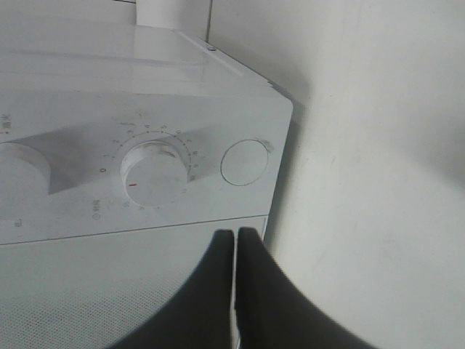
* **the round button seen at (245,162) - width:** 3.5 centimetres
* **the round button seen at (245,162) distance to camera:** 24.8 centimetres
